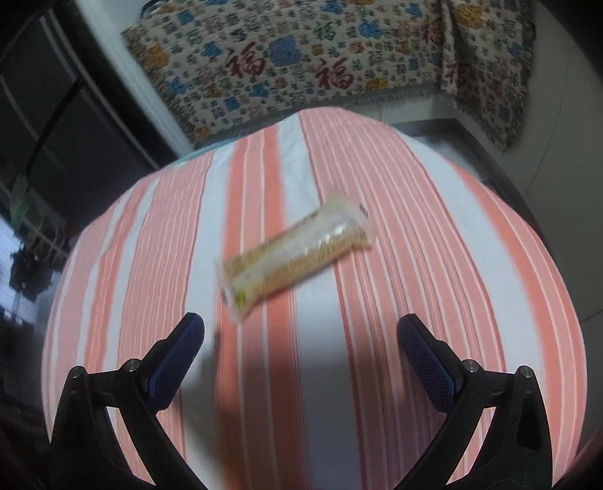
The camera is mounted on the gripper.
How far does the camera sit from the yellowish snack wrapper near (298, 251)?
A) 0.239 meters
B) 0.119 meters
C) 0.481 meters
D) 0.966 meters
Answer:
B
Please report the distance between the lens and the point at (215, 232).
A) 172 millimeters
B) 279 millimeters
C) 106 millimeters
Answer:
A
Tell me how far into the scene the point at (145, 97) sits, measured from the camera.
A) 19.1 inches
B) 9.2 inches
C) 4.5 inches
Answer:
A
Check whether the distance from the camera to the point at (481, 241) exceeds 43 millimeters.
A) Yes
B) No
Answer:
A
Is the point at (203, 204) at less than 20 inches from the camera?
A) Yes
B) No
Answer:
A
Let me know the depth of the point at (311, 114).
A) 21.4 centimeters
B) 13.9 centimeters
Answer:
A
